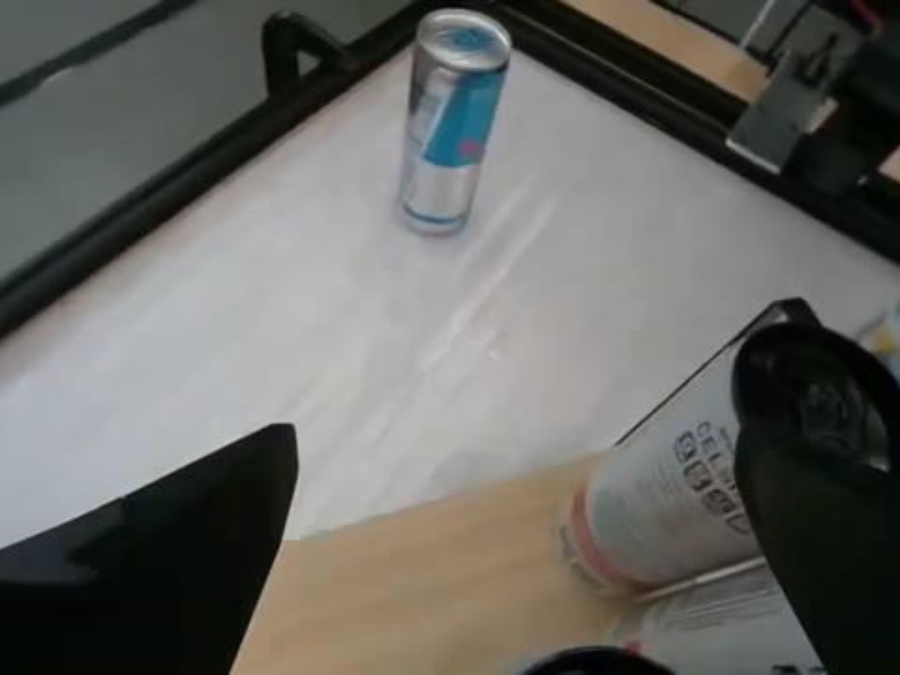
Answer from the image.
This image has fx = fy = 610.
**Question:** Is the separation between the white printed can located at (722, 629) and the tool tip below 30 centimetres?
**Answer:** yes

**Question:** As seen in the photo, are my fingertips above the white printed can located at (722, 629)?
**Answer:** yes

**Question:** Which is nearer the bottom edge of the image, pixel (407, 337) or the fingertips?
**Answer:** the fingertips

